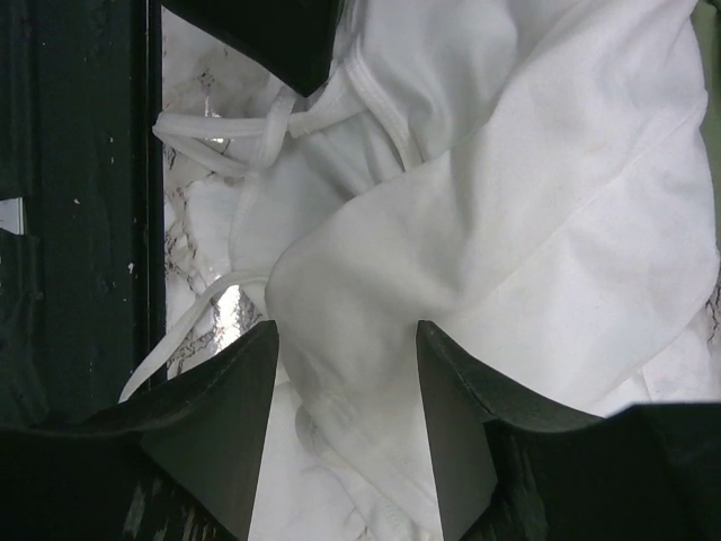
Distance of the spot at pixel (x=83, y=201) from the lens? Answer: 196mm.
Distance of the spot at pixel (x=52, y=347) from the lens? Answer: 199mm.
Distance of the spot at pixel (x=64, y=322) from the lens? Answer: 199mm.
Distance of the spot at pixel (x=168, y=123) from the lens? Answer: 195mm.
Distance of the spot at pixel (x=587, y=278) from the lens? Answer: 153mm.
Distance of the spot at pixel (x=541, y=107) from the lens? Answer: 127mm.
